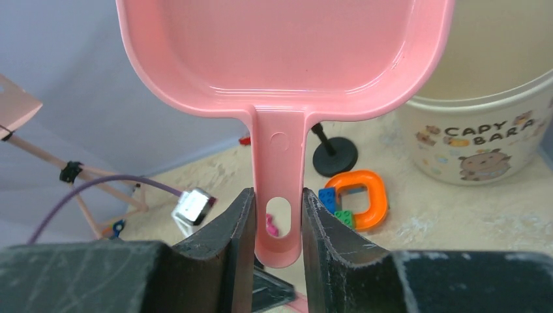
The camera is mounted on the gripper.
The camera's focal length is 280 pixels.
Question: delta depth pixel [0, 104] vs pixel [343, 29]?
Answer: 34.0 cm

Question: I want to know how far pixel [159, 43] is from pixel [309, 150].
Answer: 61.3 cm

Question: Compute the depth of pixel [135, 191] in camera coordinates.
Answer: 102.0 cm

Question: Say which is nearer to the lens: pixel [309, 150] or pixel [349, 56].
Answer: pixel [349, 56]

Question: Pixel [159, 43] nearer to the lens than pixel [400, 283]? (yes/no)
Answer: no

